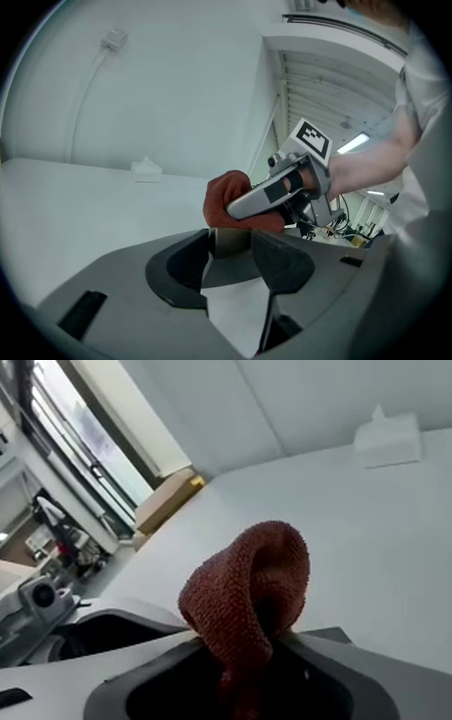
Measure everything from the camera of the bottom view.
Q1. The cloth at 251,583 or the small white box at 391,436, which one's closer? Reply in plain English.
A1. Between the small white box at 391,436 and the cloth at 251,583, the one more in the foreground is the cloth.

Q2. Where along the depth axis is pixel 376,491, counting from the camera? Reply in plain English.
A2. From where the picture was taken, pixel 376,491 is about 28.1 cm away.

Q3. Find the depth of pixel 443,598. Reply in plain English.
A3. The distance between the lens and pixel 443,598 is 14.6 cm.

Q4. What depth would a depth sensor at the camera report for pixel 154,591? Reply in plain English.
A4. From the lens, pixel 154,591 is about 45.2 cm away.

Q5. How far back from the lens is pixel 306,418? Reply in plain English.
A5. Judging by eye, pixel 306,418 is 49.7 cm from the camera.

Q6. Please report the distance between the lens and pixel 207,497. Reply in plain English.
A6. In camera coordinates, pixel 207,497 has a depth of 67.3 cm.

